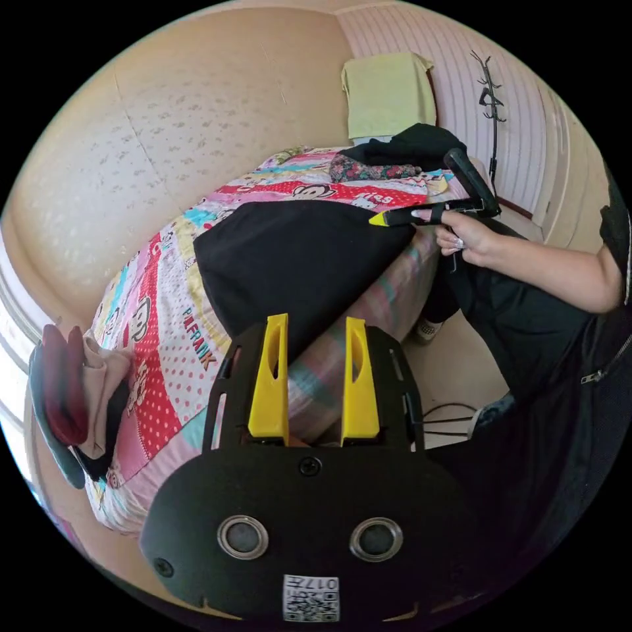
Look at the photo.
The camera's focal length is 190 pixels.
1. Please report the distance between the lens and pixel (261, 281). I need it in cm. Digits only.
29.0
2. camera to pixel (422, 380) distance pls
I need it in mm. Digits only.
778
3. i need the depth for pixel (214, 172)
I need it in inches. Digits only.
44.9
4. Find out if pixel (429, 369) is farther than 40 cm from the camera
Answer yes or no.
Yes.
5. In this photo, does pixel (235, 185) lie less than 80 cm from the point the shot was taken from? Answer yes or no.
No.
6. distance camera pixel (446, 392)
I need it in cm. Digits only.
71.7
